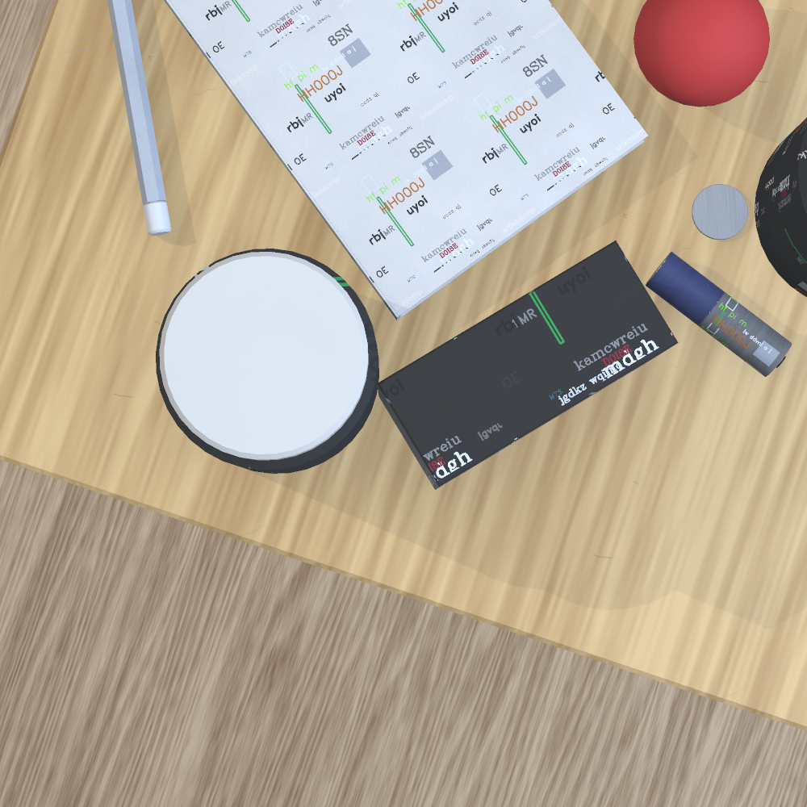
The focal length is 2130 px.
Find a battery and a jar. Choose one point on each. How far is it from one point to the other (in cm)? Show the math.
Battery: at (719, 315), depth: about 90.1 cm
Jar: at (268, 361), depth: about 82.0 cm
Offset in the image plane: about 18.7 cm
Depth offset = 90.1 - 82.0 = 8.1 cm
Total distance = sqrt(offset in the image plane^2 + depth offset^2) = sqrt(18.7^2 + 8.1^2) = 20.4 cm
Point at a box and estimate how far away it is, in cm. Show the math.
Location: (525, 365)
Edges: (403, 438), (646, 292)
Span in the image = sqrt((646 - 403)^2 + (438 - 292)^2) = 283 px
True span: about 11.0 cm
Distance = focal length * true span / span in the image = 2130 * 11.0 / 283 = 82.8 cm
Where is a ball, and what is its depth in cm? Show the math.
Location: (701, 48)
Edges: (635, 53), (767, 53)
Span in the image = 767 - 635 = 132 px
True span: about 5.5 cm
Distance = focal length * true span / span in the image = 2130 * 5.5 / 132 = 88.8 cm
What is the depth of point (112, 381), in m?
0.92
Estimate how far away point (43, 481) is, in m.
1.55
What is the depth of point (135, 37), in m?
0.92
